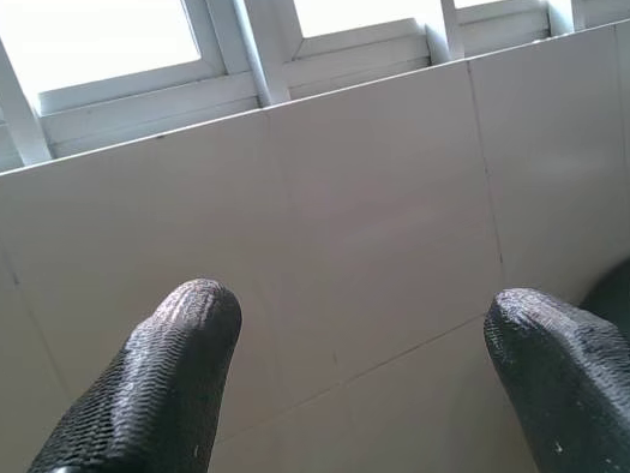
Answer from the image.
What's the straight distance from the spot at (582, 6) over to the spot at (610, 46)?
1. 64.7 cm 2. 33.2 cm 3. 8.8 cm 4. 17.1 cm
3
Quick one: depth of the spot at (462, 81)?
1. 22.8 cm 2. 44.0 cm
2
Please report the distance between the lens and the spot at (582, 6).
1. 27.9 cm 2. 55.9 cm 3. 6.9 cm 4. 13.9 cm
2
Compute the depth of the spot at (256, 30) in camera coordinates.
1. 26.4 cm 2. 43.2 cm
2
